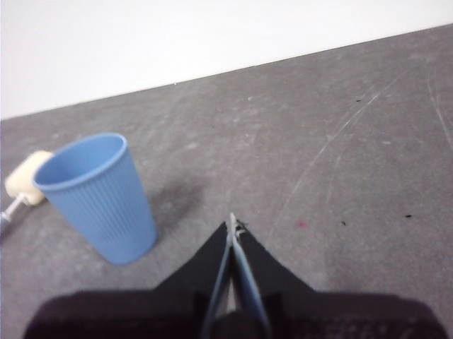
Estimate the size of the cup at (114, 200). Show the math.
Actual size: about 12.6 cm
Edge pixels: (65, 146), (154, 243)
Size in the image = sqrt((154 - 65)^2 + (243 - 146)^2) = 132 px
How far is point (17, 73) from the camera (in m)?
0.776
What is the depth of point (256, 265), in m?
0.092
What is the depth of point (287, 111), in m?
0.493
